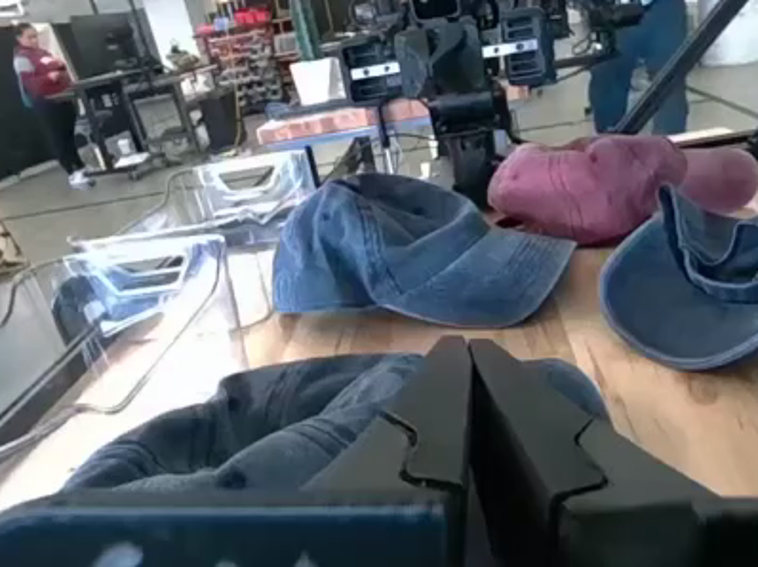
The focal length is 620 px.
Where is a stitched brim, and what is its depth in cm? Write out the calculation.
Pixel: (490, 288)
Edges: (464, 253), (511, 325)
Apparent size = √((511 − 464)² + (325 − 253)²) = 86 px
True size ≈ 7.0 cm
Depth = focal length × true size ÷ apparent size = 620 × 7.0 ÷ 86 = 50.5 cm
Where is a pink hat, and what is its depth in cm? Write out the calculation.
Pixel: (576, 191)
Edges: (490, 202), (757, 170)
Apparent size = √((757 − 490)² + (202 − 170)²) = 269 px
True size ≈ 27.2 cm
Depth = focal length × true size ÷ apparent size = 620 × 27.2 ÷ 269 = 62.7 cm
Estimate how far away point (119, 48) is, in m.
3.868
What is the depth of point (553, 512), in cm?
6.2
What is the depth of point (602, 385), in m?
0.389
